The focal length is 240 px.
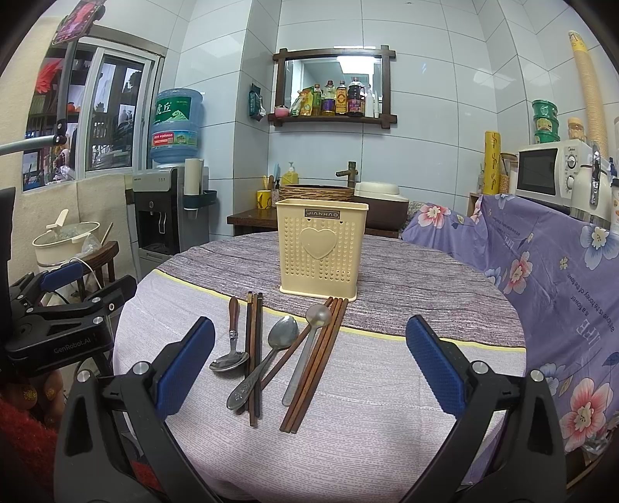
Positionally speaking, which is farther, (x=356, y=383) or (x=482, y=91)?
(x=482, y=91)

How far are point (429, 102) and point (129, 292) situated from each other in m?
1.563

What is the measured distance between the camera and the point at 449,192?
3.987 ft

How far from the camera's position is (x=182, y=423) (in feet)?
0.483

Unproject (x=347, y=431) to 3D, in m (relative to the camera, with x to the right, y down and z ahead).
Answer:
(0.032, 0.156, 0.158)

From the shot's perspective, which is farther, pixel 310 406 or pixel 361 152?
pixel 361 152

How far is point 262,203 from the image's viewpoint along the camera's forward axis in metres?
1.333

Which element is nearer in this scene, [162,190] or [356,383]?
[356,383]

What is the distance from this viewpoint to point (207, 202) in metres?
1.034

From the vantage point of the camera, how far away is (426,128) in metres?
1.144

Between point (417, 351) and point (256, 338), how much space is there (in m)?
0.226

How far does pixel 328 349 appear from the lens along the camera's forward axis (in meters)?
0.268

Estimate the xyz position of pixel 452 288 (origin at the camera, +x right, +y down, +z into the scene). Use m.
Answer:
(0.286, 0.078, 0.414)

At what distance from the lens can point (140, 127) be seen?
0.934 metres

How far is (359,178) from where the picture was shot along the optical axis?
1.339 m

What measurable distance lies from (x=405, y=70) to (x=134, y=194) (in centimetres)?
169.2

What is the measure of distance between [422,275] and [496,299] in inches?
7.11

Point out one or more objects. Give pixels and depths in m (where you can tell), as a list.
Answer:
- cream plastic utensil holder (322, 250): 0.367 m
- table (387, 406): 0.182 m
- water dispenser (163, 209)
- microwave (553, 176)
- wooden-handled spoon (231, 341): 0.274 m
- steel spoon (267, 358): 0.241 m
